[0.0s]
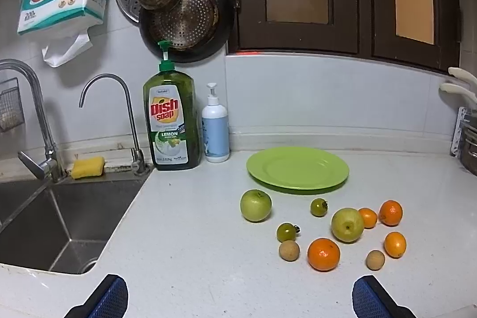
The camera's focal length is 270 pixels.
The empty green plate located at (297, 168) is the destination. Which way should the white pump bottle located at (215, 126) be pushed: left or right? right
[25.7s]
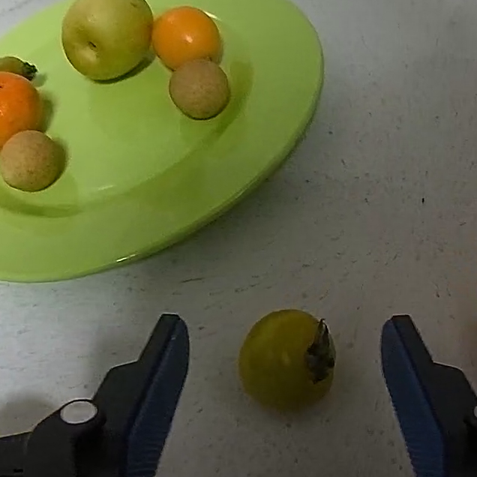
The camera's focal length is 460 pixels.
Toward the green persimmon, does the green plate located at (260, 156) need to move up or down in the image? down
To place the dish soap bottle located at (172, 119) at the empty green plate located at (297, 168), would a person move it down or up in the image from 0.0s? down
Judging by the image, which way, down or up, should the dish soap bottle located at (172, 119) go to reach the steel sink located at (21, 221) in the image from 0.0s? down
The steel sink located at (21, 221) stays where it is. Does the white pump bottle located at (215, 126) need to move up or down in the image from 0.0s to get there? down
